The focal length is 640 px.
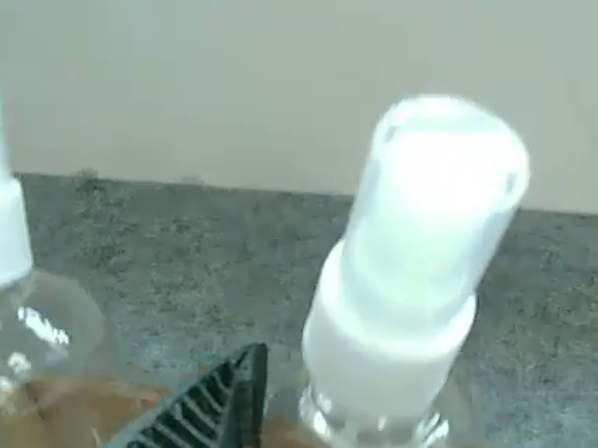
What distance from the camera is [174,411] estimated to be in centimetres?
10.2

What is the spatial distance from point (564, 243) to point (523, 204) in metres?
0.030

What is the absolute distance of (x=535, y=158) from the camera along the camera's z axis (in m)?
0.287

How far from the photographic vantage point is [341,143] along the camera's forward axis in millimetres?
310

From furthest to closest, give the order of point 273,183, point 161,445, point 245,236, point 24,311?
point 273,183 > point 245,236 > point 24,311 > point 161,445

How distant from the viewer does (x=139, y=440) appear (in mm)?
95

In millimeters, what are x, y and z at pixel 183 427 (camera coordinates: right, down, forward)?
(-18, 32, 100)

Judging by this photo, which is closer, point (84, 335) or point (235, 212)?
point (84, 335)

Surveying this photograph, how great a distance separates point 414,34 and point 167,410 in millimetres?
211

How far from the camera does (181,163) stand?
13.46 inches

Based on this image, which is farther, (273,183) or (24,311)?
(273,183)

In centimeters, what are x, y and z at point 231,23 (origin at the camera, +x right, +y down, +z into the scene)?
(-3.0, -8.9, 28.9)

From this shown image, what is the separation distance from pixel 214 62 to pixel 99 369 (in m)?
0.189

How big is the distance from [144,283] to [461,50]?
17.0cm

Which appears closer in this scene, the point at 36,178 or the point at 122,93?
the point at 122,93

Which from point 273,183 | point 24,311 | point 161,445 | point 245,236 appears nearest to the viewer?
point 161,445

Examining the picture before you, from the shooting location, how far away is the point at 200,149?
333 mm

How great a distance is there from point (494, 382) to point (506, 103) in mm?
122

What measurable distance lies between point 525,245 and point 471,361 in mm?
74

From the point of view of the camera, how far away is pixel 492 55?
26.5 cm

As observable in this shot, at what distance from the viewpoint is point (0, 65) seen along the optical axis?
337mm

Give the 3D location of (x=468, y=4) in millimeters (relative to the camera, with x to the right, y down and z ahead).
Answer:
(68, -88, 256)

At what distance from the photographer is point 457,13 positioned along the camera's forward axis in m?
0.259
